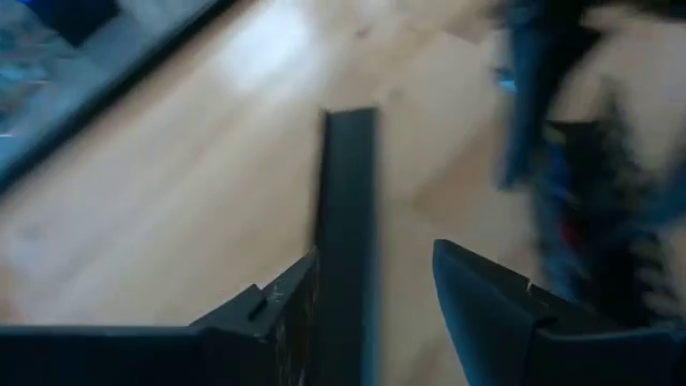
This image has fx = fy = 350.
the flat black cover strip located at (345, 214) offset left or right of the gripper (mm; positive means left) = 11
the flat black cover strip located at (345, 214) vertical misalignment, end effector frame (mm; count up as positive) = -52
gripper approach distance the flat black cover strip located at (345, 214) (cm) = 16
